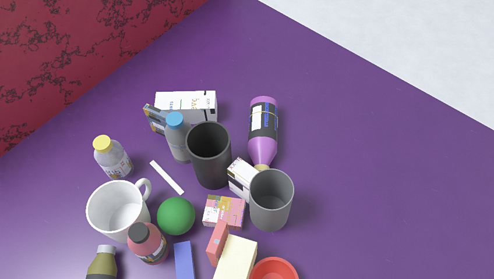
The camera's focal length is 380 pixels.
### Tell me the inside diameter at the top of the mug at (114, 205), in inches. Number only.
3.4

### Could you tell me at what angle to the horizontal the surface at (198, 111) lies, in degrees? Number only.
89

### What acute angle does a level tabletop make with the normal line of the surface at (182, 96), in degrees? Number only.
90

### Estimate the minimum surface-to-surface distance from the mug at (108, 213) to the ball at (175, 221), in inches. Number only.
0.6

